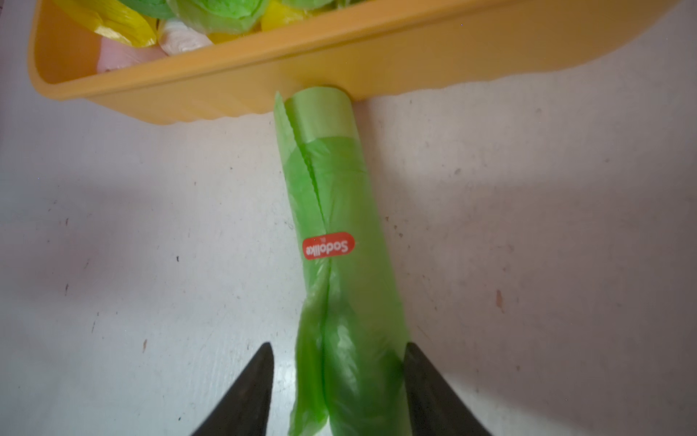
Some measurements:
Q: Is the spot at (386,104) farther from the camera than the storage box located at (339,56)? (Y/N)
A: Y
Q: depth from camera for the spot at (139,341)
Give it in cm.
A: 19.7 centimetres
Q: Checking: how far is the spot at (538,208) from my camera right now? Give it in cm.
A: 11.7 centimetres
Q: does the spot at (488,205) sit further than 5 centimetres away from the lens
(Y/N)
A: Y
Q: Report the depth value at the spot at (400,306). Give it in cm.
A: 11.5 centimetres
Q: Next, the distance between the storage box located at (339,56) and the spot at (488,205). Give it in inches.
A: 3.8 inches
